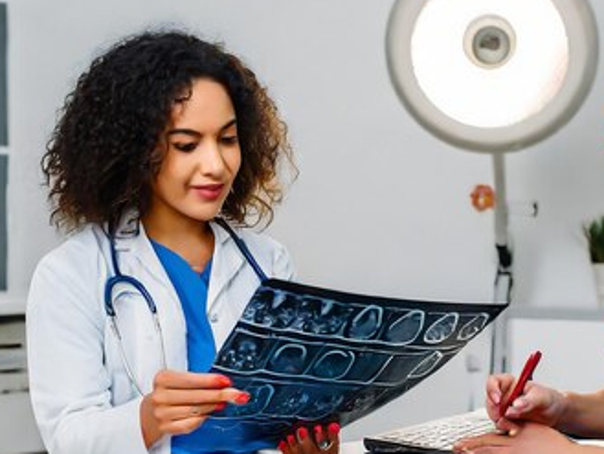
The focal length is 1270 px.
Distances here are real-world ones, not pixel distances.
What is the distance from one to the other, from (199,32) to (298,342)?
2.42 metres

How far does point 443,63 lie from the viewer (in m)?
2.52

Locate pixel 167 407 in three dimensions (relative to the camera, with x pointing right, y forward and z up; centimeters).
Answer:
(-14, 131, -19)

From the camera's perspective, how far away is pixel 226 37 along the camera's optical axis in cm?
350

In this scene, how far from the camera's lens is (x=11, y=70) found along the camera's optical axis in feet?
12.5

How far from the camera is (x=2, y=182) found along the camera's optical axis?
381 cm

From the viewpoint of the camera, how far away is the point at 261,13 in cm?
344

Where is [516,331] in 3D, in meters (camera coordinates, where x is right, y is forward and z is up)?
(0.46, 2.72, -0.23)

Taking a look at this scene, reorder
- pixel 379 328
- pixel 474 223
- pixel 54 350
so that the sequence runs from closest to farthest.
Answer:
pixel 379 328
pixel 54 350
pixel 474 223

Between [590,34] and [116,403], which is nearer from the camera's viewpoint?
[116,403]

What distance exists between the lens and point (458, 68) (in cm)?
252

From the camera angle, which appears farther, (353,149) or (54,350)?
(353,149)

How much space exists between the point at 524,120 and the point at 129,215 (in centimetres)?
106

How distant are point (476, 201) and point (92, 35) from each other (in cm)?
139

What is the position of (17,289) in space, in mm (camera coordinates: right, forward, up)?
(-851, 3801, -187)

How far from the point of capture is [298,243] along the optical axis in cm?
340

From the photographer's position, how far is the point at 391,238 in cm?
322

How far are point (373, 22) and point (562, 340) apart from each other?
103 cm

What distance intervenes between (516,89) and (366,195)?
2.72ft

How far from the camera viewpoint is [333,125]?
10.9ft

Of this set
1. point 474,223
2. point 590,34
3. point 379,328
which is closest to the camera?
point 379,328

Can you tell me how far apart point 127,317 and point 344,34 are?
6.10 feet
